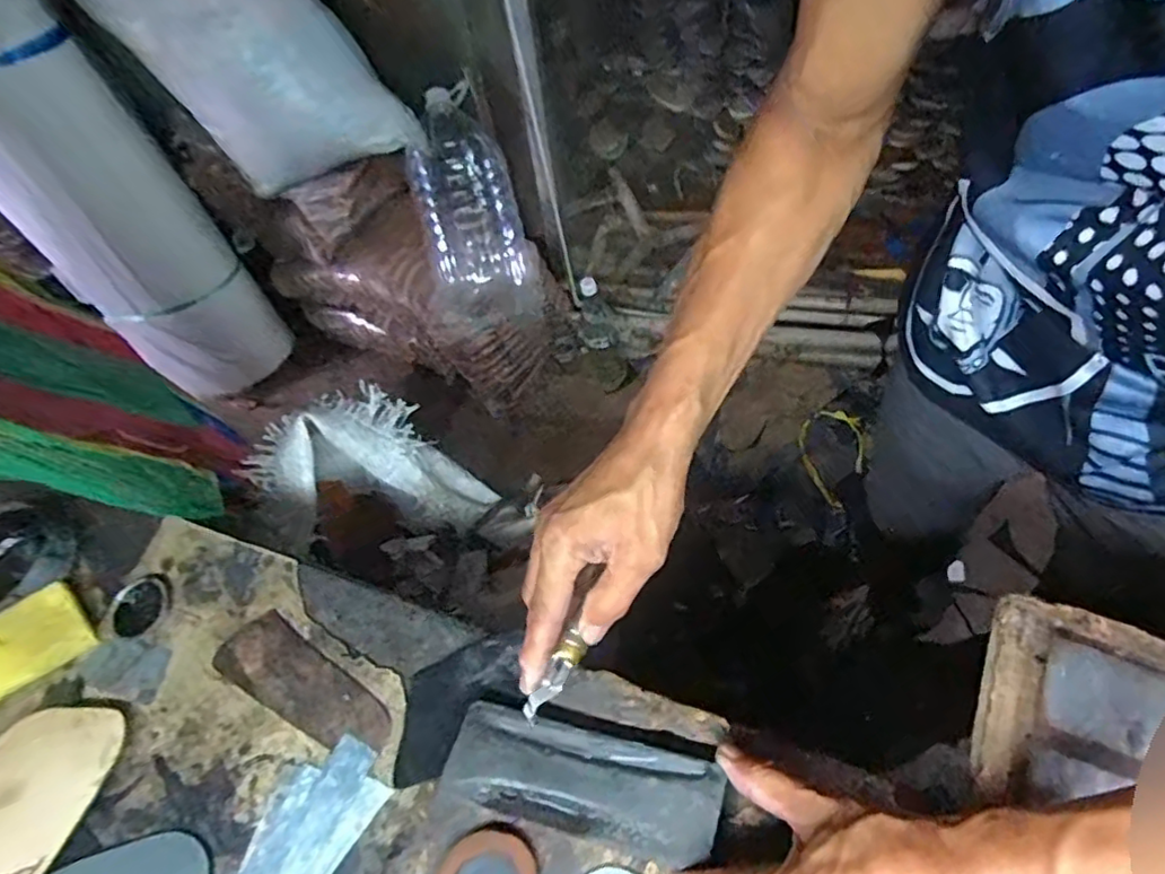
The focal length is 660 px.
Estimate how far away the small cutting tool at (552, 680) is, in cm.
37.4
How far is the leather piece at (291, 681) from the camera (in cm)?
42.6
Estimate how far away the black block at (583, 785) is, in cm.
35.7
